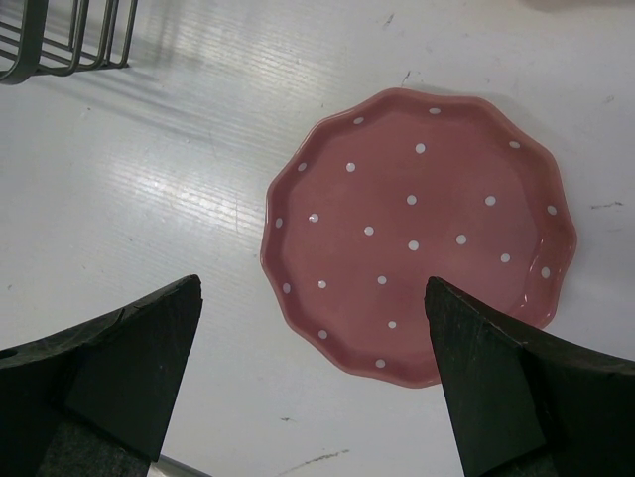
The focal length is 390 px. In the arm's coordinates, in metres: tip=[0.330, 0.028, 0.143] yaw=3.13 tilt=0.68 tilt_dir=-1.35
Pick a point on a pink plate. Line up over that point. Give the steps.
Pink plate: pixel (413, 186)
Where the gripper would land: (352, 225)
Offset right in the picture ≈ 0.039 m
Offset up in the picture ≈ 0.026 m
Picture right, in the arm's axes = (cos(yaw), sin(yaw)) = (cos(3.13), sin(3.13)) = (-1.000, 0.012)
Picture up, in the arm's axes = (-sin(yaw), cos(yaw)) = (-0.012, -1.000)
Move = offset right × picture right + offset up × picture up = 0.039 × (-1.000, 0.012) + 0.026 × (-0.012, -1.000) = (-0.039, -0.026) m
New position = tip + move = (0.330, 0.028) + (-0.039, -0.026) = (0.291, 0.002) m
Length of the move = √((-0.039)² + (-0.026)²) = 0.047 m
Lined up before the move (within 0.02 m)? 0.047 ≥ 0.02, so no
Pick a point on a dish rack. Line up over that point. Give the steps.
Dish rack: pixel (58, 39)
Where the gripper would land: (352, 225)
Offset right in the picture ≈ -0.215 m
Offset up in the picture ≈ 0.130 m
Picture right, in the arm's axes = (cos(yaw), sin(yaw)) = (cos(3.13), sin(3.13)) = (-1.000, 0.012)
Picture up, in the arm's axes = (-sin(yaw), cos(yaw)) = (-0.012, -1.000)
Move = offset right × picture right + offset up × picture up = -0.215 × (-1.000, 0.012) + 0.130 × (-0.012, -1.000) = (0.213, -0.133) m
New position = tip + move = (0.330, 0.028) + (0.213, -0.133) = (0.543, -0.105) m
Length of the move = √(0.213² + (-0.133)²) = 0.251 m
Lined up before the move (within 0.02 m)? 0.251 ≥ 0.02, so no
